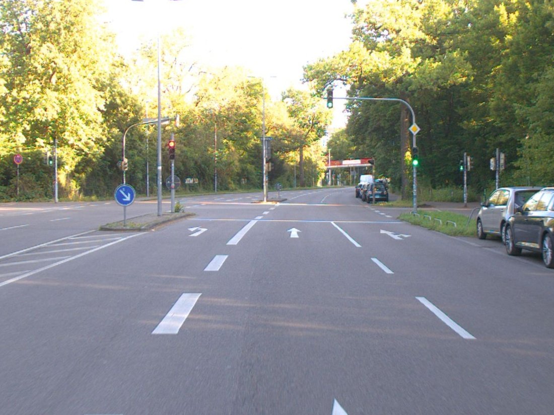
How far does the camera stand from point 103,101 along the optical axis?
60.7m

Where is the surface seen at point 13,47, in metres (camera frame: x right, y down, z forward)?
(-17.49, -10.17, 54.00)

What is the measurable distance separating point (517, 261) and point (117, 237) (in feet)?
35.3

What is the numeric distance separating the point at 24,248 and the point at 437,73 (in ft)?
119

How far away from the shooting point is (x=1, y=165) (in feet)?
175

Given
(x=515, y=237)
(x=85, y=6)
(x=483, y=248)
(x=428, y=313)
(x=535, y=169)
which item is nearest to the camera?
(x=428, y=313)

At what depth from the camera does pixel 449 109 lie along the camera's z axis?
232ft

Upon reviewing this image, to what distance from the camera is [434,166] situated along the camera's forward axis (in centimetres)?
6878

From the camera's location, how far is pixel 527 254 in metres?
18.2

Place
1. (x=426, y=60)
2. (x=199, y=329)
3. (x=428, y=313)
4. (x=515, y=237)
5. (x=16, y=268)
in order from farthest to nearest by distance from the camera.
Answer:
1. (x=426, y=60)
2. (x=515, y=237)
3. (x=16, y=268)
4. (x=428, y=313)
5. (x=199, y=329)

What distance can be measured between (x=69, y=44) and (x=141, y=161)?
22.0 metres

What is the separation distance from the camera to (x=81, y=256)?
16.8 m

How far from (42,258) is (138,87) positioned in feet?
205

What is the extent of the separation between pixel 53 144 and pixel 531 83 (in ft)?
120

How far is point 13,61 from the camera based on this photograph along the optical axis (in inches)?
2120

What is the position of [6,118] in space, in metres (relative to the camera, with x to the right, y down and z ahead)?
(-17.61, -5.53, 53.08)

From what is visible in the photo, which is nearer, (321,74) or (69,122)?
(69,122)

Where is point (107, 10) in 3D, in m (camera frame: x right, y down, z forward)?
(-11.55, -12.82, 55.26)

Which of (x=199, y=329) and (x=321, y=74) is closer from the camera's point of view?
(x=199, y=329)

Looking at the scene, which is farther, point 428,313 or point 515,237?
point 515,237

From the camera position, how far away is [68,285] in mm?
12266

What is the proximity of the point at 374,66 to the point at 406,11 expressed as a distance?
4.21m

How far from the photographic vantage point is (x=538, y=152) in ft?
103
